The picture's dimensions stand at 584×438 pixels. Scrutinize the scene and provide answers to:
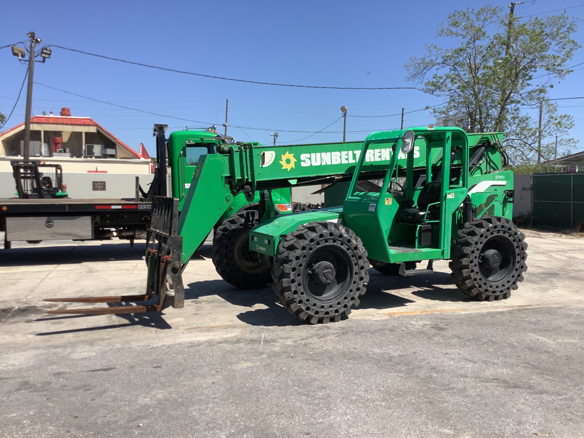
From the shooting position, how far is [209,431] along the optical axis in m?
3.61

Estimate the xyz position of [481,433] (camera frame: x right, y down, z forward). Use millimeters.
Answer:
(1426, 1614, 3559)

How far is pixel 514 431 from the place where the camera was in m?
3.59

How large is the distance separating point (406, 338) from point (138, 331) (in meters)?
3.37

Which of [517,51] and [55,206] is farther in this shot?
[517,51]

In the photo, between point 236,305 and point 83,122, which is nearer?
point 236,305

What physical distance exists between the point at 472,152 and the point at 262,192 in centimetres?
372

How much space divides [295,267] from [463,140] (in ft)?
11.4

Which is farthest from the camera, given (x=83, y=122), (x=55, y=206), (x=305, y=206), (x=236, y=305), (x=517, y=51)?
(x=83, y=122)

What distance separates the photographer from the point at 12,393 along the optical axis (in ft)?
14.0

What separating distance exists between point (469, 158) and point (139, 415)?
6550mm

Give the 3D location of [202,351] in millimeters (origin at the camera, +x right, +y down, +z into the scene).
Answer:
(-998, 1484, 5281)

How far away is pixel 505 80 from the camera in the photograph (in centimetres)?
2117

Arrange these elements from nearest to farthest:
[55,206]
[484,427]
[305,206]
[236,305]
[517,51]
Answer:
[484,427] → [236,305] → [55,206] → [305,206] → [517,51]

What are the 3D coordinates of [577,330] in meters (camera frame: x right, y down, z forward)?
(3.64, 1.42, 6.02)

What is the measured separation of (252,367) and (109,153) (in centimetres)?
2882

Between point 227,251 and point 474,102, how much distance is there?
59.0 ft

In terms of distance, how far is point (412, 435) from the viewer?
353cm

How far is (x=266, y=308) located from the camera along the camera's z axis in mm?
7113

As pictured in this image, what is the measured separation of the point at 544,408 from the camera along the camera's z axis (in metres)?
3.95

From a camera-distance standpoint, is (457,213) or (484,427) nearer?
(484,427)

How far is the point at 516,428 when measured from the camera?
3.63 m

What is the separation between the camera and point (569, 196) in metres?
18.3
